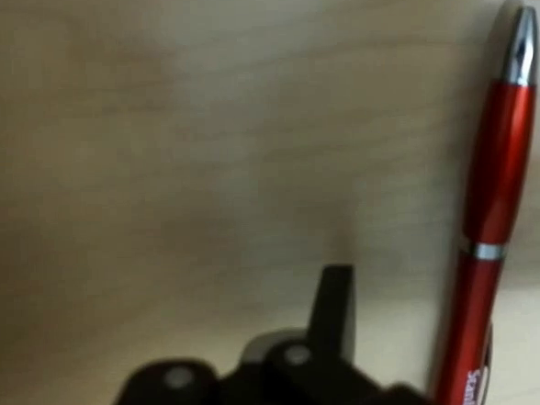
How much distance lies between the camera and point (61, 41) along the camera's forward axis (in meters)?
0.15

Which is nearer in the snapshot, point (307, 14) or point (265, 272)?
point (307, 14)

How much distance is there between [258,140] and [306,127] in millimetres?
11

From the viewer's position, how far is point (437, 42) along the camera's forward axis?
144mm

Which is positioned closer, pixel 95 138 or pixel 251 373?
pixel 251 373

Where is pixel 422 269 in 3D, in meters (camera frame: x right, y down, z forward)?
(0.039, 0.017, 0.167)

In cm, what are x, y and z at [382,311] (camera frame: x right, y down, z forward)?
(2.9, 2.9, 17.3)

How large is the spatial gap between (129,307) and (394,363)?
2.76 inches

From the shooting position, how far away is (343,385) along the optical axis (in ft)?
0.34

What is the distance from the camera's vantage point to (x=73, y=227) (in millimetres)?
172

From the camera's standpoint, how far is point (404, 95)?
0.492 ft

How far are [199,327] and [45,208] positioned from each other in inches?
1.83

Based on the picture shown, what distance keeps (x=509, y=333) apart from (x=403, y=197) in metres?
0.05

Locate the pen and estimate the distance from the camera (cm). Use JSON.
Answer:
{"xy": [498, 158], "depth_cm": 14.4}

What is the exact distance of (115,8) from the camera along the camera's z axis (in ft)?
0.49

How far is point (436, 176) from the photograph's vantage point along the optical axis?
0.515 ft

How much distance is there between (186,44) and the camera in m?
0.15

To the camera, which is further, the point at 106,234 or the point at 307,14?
the point at 106,234
